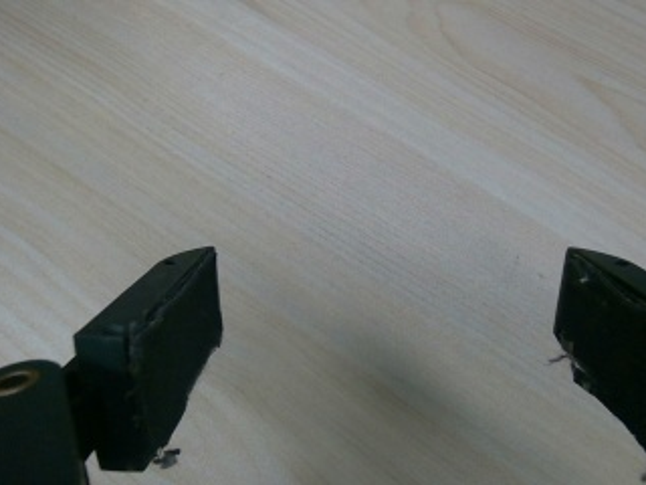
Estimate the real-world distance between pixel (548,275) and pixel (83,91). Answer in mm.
about 195 millimetres
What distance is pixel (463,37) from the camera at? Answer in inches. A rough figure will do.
about 7 inches
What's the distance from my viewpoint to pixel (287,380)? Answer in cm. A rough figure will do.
about 15 centimetres
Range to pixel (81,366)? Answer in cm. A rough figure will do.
about 7 centimetres
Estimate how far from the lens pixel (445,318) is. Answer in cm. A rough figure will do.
about 15 centimetres
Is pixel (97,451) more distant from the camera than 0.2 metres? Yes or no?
no
